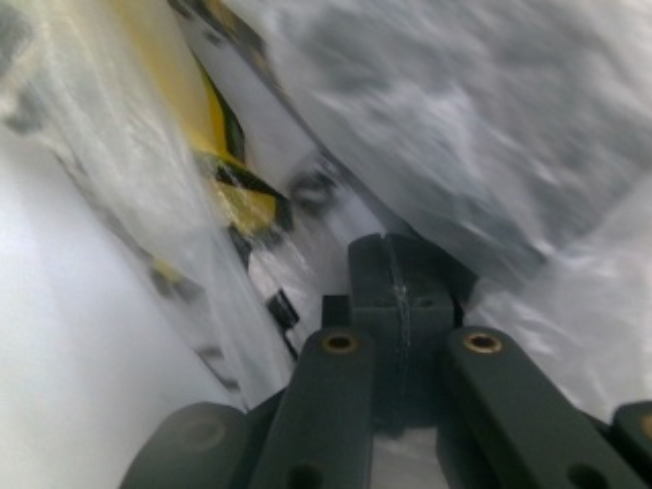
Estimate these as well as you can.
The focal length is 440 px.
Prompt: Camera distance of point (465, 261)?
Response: ~10.5 centimetres

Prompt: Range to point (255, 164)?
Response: ~11.9 centimetres

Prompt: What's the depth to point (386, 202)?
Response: ~11.5 centimetres

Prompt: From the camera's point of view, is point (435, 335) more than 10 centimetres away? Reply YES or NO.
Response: NO

